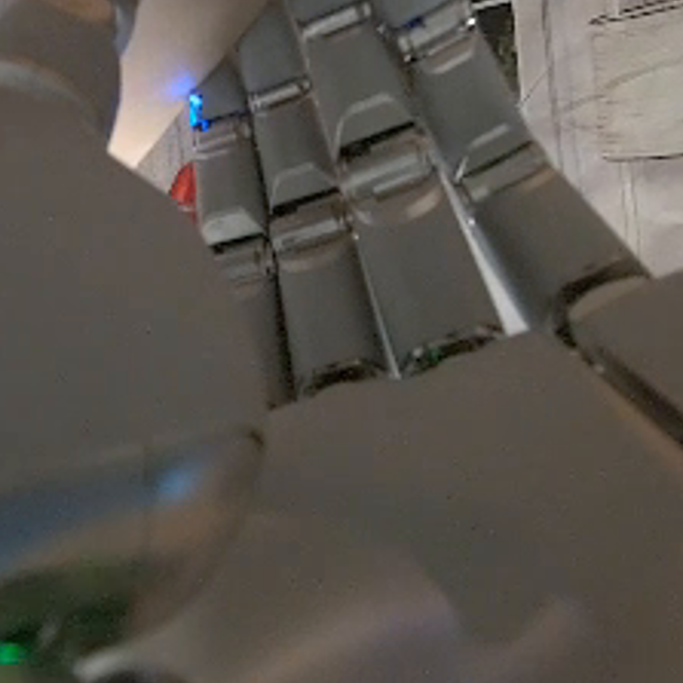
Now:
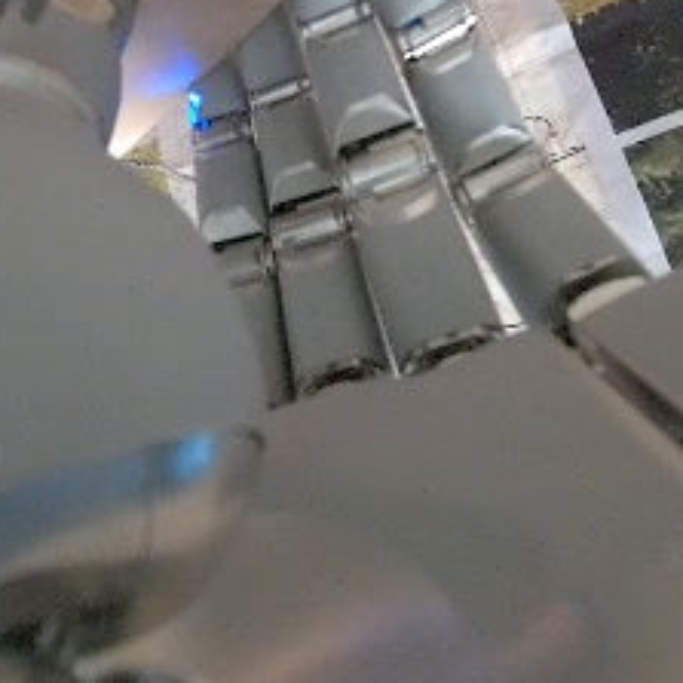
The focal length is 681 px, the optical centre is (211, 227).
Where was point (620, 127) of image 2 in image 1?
out of view
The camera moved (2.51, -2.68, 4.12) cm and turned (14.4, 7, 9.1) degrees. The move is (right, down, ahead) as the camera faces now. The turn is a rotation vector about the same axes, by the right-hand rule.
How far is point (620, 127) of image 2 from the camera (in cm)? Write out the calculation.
Match in image 1: out of view, so can't triangulate
Depth by eye ≈ 53.6 cm
